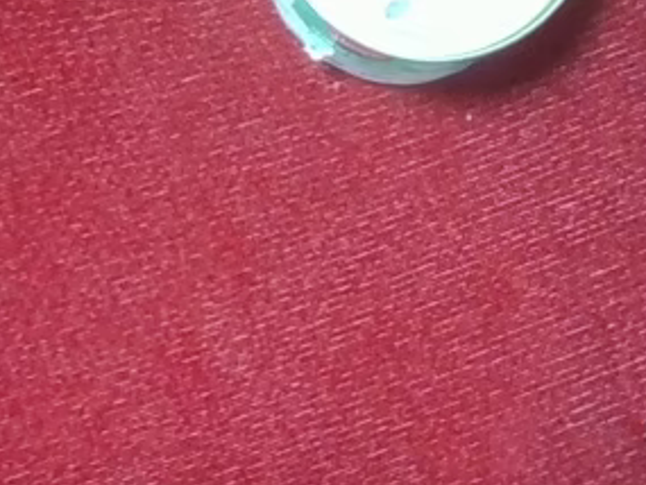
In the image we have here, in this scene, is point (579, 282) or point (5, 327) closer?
point (5, 327)

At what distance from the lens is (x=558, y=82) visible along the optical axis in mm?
318

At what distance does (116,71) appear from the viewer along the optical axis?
0.30 metres

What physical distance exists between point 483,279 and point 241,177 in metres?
0.06

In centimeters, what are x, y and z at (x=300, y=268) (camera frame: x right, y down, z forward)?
(-0.5, 0.6, 30.5)

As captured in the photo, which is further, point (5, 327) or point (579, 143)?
point (579, 143)

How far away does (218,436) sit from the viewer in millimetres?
299

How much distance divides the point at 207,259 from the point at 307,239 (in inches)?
0.90

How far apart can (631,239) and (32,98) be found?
137mm

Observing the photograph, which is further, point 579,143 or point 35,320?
point 579,143

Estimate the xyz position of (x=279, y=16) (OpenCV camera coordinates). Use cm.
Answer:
(-1.0, -5.0, 31.0)

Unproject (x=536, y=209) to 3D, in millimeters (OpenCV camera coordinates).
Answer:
(47, -7, 315)

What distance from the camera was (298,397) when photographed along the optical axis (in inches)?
11.91

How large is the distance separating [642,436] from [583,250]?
0.04 m

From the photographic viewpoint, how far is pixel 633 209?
31.8 centimetres

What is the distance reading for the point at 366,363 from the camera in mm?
306

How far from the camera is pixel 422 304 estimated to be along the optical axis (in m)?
0.31

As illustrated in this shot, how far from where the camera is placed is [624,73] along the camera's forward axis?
0.32m

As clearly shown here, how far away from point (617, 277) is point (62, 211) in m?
0.12

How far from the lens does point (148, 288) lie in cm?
30.0

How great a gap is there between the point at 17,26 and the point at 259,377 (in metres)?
0.09
